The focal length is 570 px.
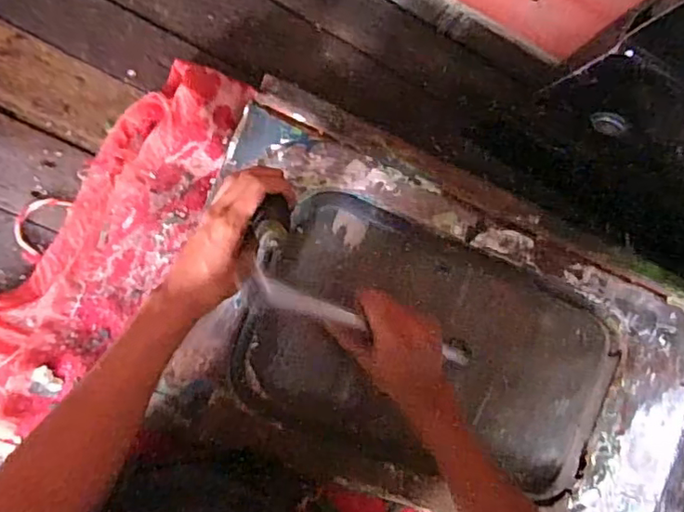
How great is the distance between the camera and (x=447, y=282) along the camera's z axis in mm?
668

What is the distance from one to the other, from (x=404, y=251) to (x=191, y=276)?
257mm

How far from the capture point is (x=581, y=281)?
2.240 feet

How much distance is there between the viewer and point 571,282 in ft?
2.237

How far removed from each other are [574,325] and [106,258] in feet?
1.818

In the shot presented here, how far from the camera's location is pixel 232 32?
712 mm

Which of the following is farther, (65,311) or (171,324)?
(65,311)

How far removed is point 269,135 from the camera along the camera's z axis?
2.030 ft

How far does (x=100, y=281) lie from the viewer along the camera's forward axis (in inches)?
25.42

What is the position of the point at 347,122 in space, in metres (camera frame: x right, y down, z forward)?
(0.007, -0.141, 0.629)

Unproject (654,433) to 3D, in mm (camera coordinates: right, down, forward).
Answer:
(406, 230, 702)

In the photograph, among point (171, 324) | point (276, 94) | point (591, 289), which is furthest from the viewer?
point (591, 289)

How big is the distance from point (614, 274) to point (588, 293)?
0.046 m

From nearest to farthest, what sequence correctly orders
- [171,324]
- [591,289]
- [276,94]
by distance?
[171,324] < [276,94] < [591,289]

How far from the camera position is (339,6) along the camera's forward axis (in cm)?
74.5

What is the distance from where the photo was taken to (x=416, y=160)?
0.641 meters

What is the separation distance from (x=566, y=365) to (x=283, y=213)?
1.348ft

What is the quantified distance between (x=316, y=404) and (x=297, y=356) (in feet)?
0.193

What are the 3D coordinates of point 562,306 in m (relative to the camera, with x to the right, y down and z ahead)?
(0.272, 0.062, 0.686)

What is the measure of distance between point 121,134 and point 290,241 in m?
0.218

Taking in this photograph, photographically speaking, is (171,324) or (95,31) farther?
(95,31)

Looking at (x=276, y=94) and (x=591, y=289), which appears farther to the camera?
(x=591, y=289)

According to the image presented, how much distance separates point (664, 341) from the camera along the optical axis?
0.705 m
